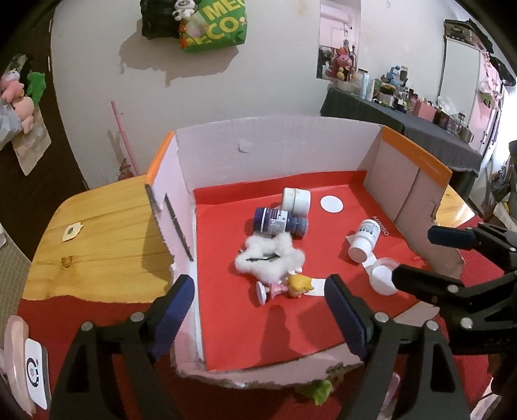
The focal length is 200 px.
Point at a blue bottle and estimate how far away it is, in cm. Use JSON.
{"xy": [268, 220], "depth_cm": 20.4}
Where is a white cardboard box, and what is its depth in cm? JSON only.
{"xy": [406, 180], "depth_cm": 20.1}
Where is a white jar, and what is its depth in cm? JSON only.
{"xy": [367, 235], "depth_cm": 18.9}
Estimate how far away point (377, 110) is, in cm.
67.8
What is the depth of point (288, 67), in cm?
88.5
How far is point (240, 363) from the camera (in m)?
0.127
